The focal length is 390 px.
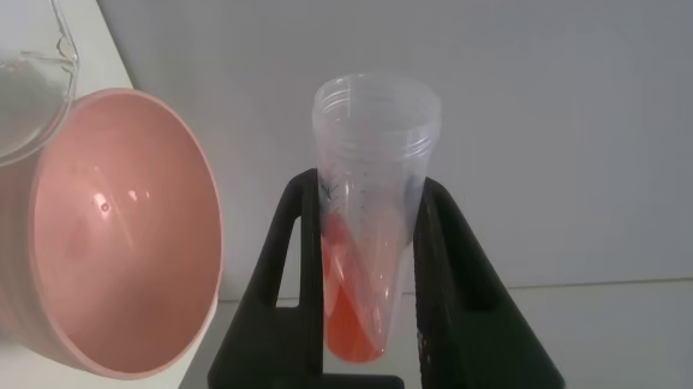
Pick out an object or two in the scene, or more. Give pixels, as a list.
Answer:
- tube (370, 223)

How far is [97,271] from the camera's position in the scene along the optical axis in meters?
0.23

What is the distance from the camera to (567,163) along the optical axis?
1.073 ft

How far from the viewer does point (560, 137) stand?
0.32 m

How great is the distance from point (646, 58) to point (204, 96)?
0.33 meters

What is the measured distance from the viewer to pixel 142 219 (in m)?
0.26

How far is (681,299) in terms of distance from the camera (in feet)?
1.30

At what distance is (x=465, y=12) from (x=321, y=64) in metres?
0.11

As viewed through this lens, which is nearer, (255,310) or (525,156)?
(255,310)

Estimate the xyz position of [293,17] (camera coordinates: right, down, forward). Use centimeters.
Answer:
(-3.8, -12.5, 27.7)

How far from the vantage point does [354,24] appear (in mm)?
278

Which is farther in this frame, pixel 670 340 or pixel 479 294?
pixel 670 340

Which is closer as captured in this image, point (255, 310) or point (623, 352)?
point (255, 310)

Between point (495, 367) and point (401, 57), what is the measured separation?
10.07 inches

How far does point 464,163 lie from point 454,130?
3.2 centimetres

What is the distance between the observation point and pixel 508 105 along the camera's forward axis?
0.995 feet

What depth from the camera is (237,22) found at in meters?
0.28

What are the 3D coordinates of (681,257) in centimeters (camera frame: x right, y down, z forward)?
(31.5, 5.9, 37.4)
